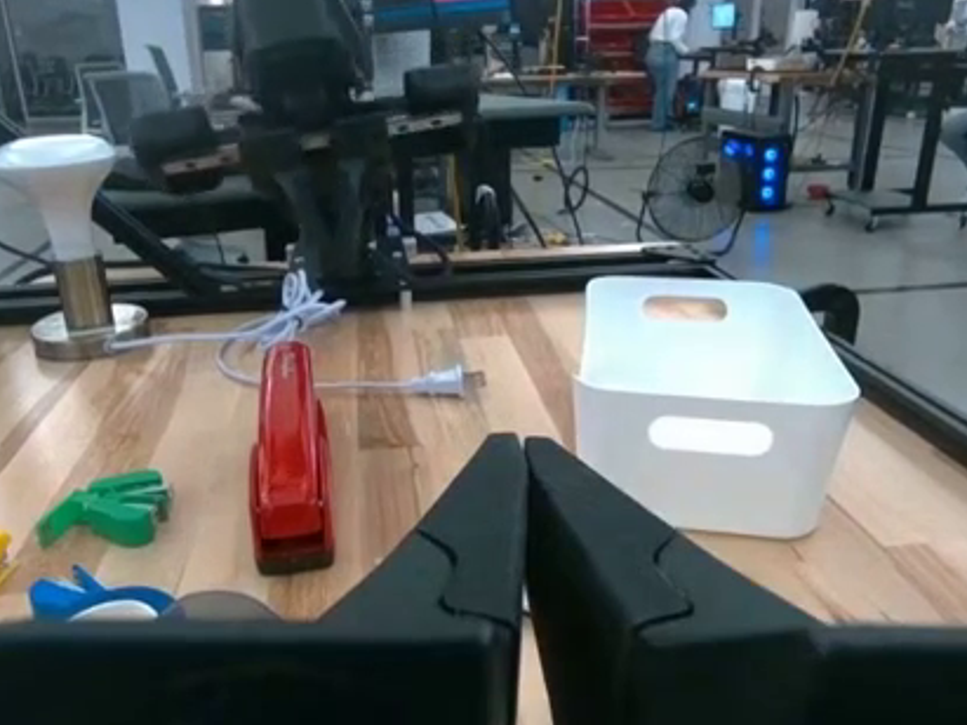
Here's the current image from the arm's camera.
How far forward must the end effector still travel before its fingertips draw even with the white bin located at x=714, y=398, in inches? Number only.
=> 9.7
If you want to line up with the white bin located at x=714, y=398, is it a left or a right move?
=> right
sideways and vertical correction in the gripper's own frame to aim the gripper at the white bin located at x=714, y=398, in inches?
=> 4.6 to the right; 4.0 down
